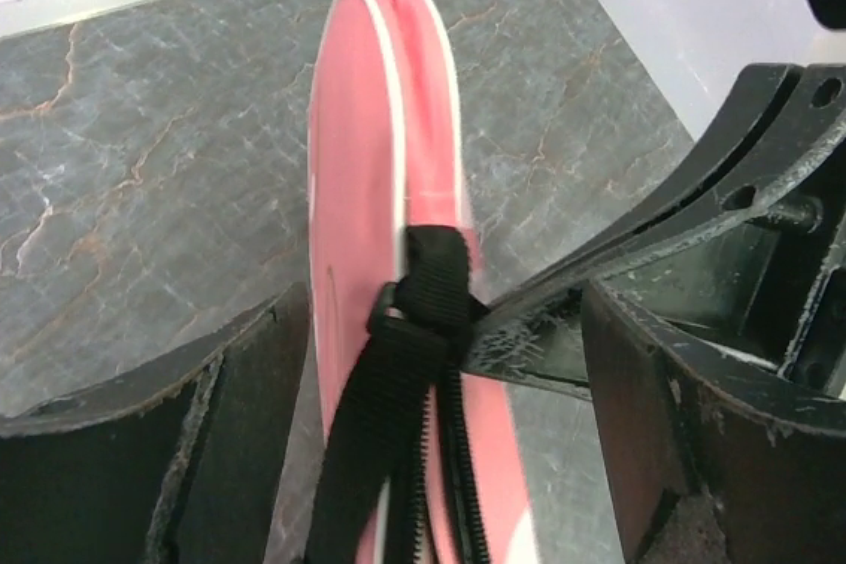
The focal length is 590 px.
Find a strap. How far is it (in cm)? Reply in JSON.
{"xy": [408, 351], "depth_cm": 14.2}
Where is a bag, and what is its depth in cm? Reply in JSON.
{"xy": [421, 490], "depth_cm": 14.0}
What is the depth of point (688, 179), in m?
0.162
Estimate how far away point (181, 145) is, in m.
0.362
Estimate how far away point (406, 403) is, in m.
0.140
